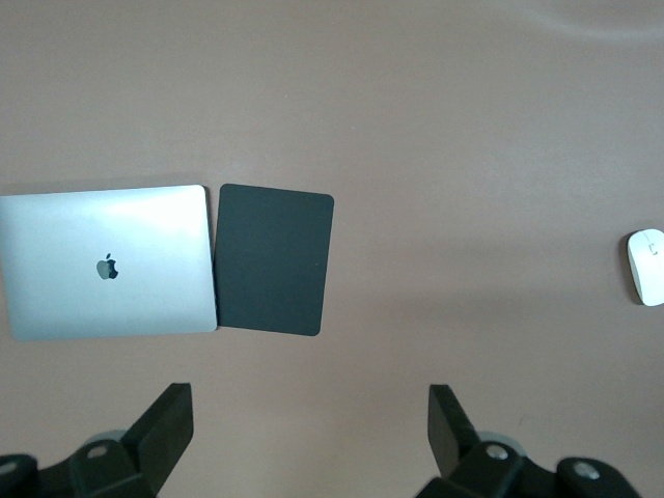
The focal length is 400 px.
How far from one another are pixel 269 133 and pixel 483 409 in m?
0.519

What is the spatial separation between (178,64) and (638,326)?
769mm

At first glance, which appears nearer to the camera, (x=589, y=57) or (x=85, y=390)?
(x=589, y=57)

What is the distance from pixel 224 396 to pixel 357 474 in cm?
23.8

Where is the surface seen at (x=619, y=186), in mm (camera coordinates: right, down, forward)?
(412, -97, 576)

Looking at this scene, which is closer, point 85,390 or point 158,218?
point 158,218

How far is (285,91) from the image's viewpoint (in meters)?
0.559

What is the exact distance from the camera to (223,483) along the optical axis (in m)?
0.620

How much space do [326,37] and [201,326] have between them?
0.443 m

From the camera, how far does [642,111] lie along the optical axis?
565 millimetres

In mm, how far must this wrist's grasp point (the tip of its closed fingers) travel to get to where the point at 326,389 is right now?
462

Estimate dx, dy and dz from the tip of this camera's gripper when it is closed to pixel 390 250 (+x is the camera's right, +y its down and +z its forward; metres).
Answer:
(0.090, -0.066, 0.419)

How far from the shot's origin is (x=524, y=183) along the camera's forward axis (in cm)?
57.5

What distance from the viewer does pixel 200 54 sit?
0.553 m

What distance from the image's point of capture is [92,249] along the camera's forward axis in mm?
568

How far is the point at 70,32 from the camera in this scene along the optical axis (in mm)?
549

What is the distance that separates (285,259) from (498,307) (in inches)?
12.64

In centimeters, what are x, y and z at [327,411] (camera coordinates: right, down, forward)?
(-1.2, 23.9, 60.8)

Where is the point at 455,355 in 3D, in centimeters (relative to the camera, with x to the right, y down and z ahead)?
(18.0, 15.2, 60.0)

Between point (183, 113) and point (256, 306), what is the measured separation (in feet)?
0.959

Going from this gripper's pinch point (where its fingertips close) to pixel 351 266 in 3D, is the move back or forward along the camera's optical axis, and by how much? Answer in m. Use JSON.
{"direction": "forward", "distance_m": 0.420}

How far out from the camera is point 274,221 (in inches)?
22.69

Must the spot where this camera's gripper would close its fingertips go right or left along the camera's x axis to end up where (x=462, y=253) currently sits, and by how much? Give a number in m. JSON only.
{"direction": "right", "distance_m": 0.195}

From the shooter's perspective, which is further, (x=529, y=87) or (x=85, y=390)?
(x=85, y=390)

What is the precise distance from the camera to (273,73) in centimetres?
55.6
